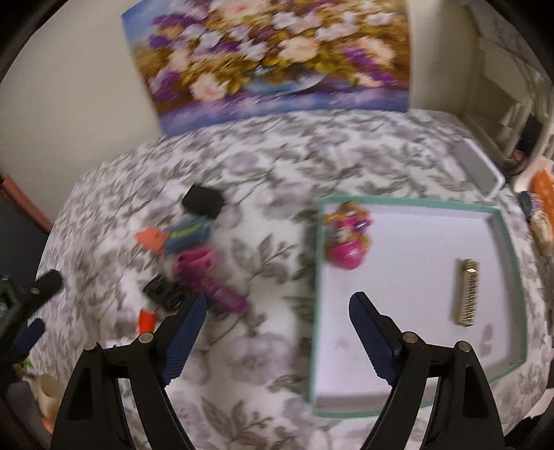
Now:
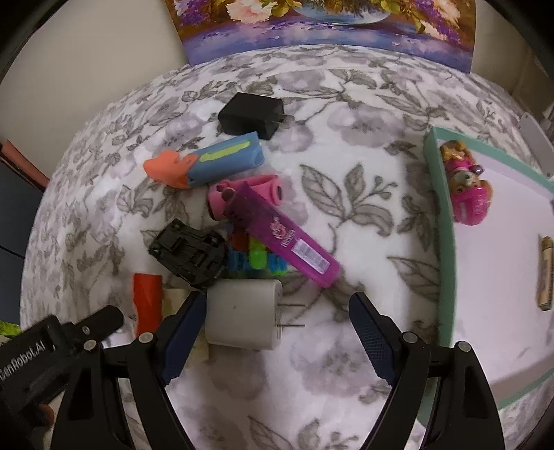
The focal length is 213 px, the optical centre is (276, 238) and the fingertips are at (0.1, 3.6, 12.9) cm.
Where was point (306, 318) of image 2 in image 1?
[231, 334]
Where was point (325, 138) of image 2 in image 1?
[250, 216]
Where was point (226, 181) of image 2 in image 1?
[184, 253]
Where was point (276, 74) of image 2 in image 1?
[225, 157]
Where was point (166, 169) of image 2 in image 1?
[150, 241]
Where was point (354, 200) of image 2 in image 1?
[262, 261]
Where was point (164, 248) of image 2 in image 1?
[151, 290]
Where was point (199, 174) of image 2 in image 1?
[171, 246]
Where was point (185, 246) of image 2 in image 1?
[163, 290]
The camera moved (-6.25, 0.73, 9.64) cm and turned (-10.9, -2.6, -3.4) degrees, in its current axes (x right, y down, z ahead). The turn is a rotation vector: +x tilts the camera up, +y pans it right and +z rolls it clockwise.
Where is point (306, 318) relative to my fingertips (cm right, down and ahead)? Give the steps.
Same point in image 1: (231, 334)
Lens distortion: too large to triangulate
Depth ≈ 12.9 cm
Right of the camera ≈ 2.0 cm
Down from the camera ≈ 5.2 cm
Offset = (right, down, depth) − fingertips = (2.0, 5.2, 12.9) − (0.1, 3.6, 12.9) = (1.9, 1.6, 0.0) cm
If I closed now, would that point be between the fingertips? maybe
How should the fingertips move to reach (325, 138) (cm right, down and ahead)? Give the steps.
Same point in image 1: (250, 216)
Lens distortion: too large to triangulate
Depth ≈ 17.3 cm
Right of the camera ≈ 4.5 cm
Down from the camera ≈ -8.9 cm
Offset = (right, down, depth) − fingertips = (4.5, -8.9, 17.3) − (0.1, 3.6, 12.9) = (4.4, -12.5, 4.4) cm
If I closed now, would that point be between the fingertips? no
